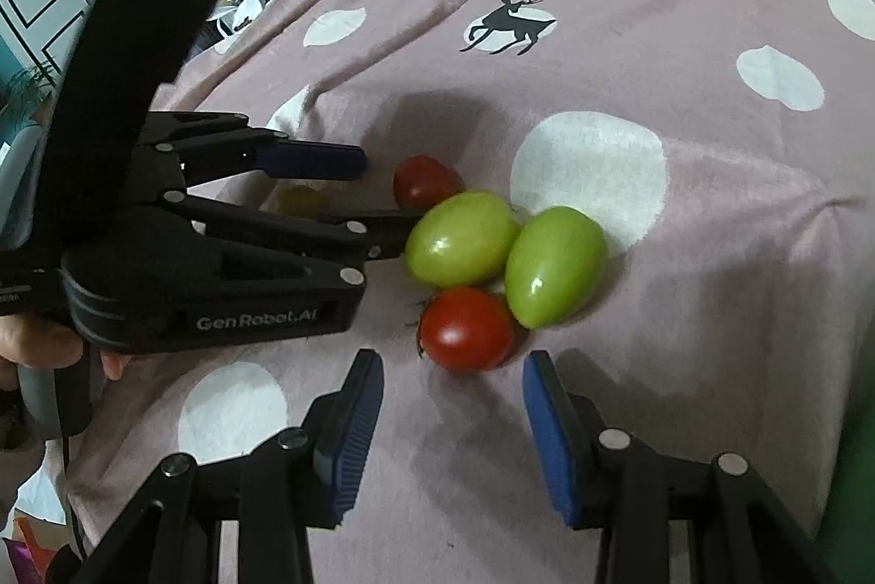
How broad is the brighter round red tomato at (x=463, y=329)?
around 33 mm
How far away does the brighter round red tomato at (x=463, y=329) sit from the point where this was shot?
around 133 mm
